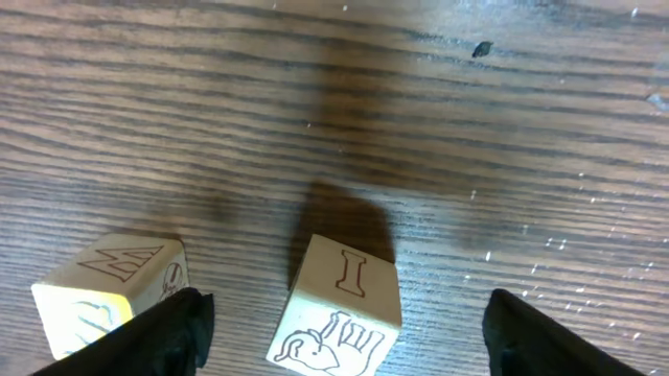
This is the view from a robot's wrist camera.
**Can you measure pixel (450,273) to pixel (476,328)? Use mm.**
26 mm

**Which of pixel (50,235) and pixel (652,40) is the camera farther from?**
pixel (50,235)

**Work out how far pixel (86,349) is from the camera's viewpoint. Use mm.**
64 mm

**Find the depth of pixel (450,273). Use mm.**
115 mm

